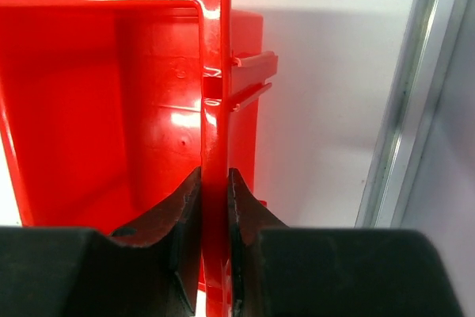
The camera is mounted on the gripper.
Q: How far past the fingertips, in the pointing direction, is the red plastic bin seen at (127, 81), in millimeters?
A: I'd say 73 millimeters.
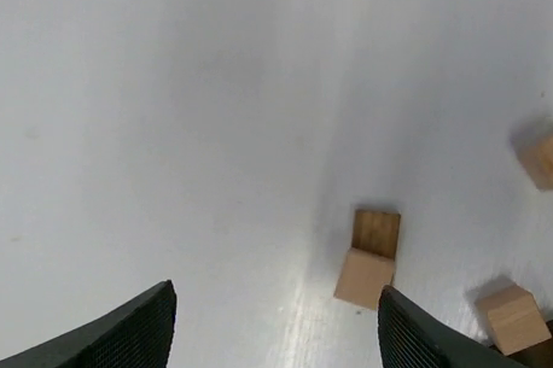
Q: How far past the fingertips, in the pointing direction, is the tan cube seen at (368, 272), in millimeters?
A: I'd say 80 millimeters.
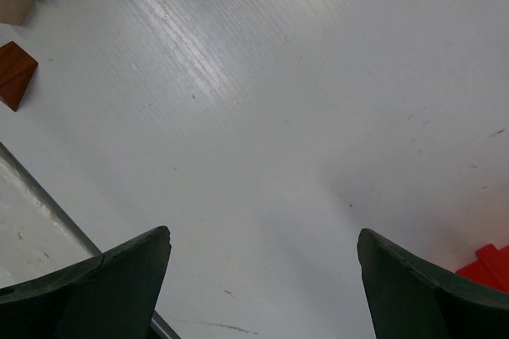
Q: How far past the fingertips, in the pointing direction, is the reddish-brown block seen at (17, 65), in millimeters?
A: I'd say 190 millimeters.
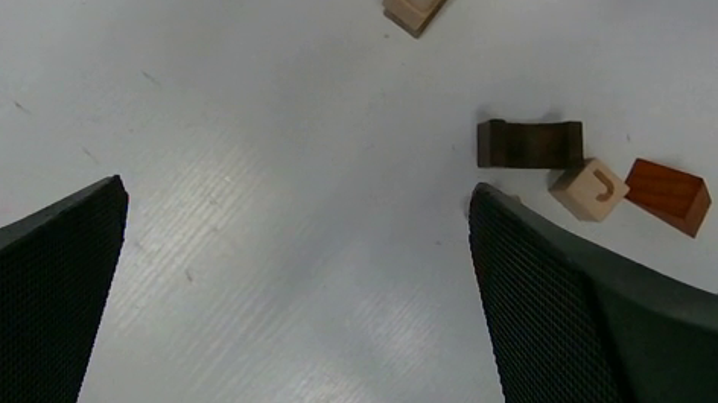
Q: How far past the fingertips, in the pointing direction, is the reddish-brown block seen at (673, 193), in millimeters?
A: I'd say 127 millimeters.
